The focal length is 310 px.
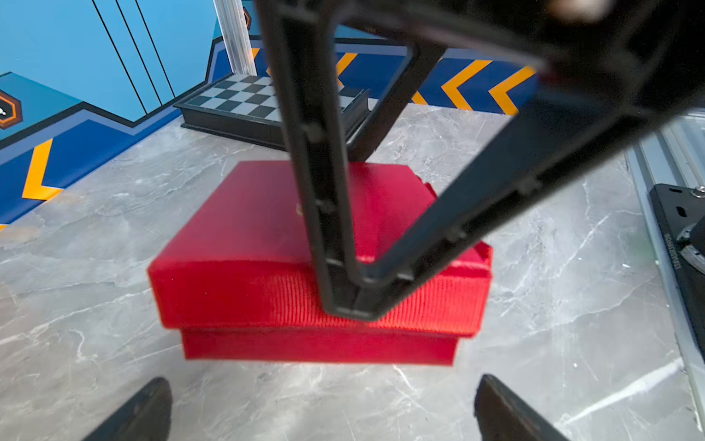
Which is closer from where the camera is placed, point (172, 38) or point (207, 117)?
point (207, 117)

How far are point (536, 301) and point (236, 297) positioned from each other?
11.28 inches

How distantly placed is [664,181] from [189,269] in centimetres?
51.6

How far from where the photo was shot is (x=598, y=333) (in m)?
0.267

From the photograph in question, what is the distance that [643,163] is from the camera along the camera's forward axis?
0.421m

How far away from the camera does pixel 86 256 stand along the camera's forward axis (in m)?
0.333

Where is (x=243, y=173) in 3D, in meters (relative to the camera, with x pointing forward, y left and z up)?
(0.125, 0.046, 0.019)

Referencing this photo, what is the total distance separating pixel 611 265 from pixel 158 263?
1.226ft

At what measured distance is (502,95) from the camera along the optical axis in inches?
22.66

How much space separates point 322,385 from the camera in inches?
9.37

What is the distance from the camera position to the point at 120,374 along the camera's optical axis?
0.796 feet

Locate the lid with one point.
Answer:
[256,232]

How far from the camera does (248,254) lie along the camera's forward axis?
76 millimetres

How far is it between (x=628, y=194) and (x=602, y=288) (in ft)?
0.494

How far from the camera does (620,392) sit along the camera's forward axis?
9.32 inches

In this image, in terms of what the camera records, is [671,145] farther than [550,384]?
Yes

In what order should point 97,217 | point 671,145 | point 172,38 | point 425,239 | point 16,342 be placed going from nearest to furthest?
point 425,239
point 16,342
point 97,217
point 671,145
point 172,38

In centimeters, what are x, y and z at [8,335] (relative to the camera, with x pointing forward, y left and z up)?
(26.6, 32.7, -10.2)
